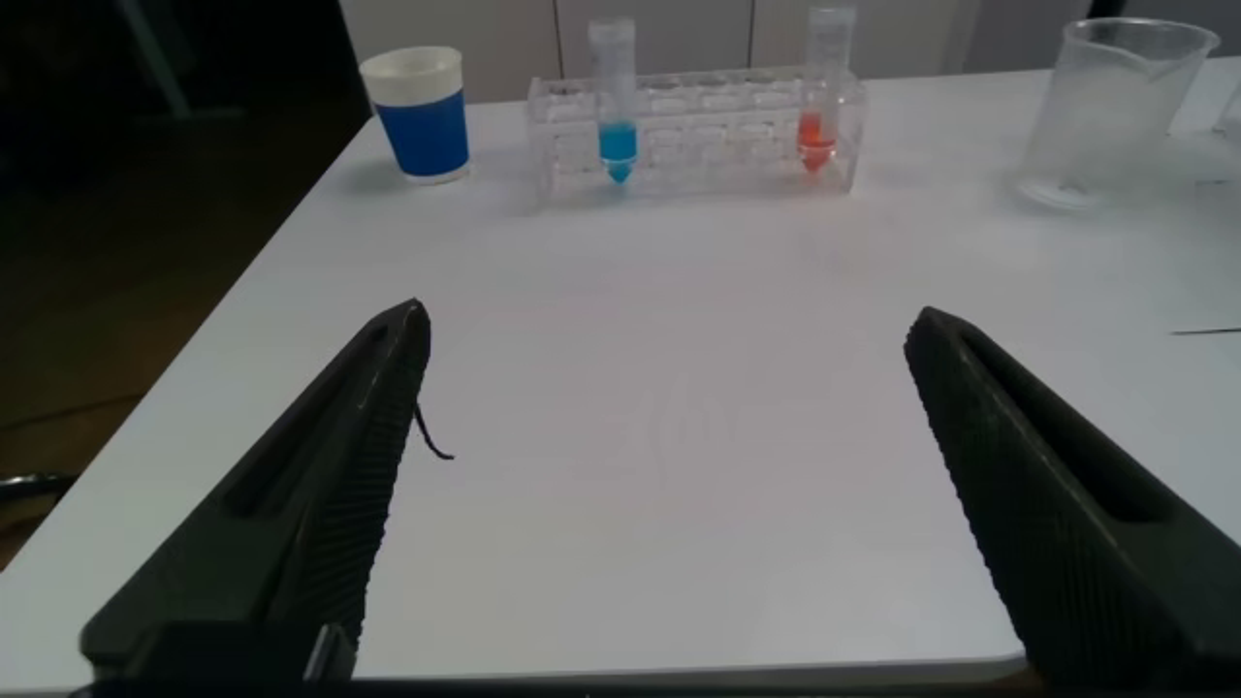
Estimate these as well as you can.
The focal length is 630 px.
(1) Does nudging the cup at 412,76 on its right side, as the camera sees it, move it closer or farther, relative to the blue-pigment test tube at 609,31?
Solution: farther
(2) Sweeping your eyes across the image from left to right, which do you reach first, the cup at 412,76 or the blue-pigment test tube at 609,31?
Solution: the cup
